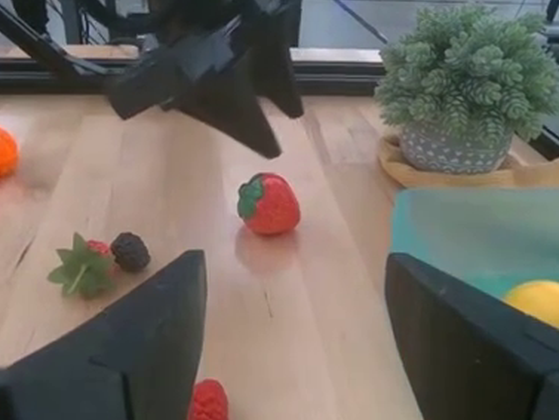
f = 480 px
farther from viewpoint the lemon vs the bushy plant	the bushy plant
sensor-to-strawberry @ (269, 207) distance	35 centimetres
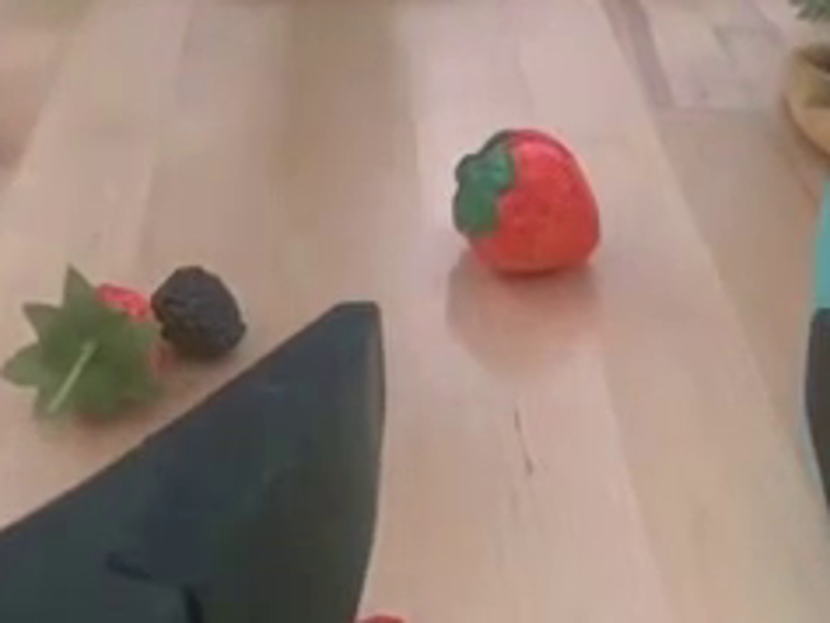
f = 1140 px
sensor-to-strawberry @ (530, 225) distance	35 centimetres
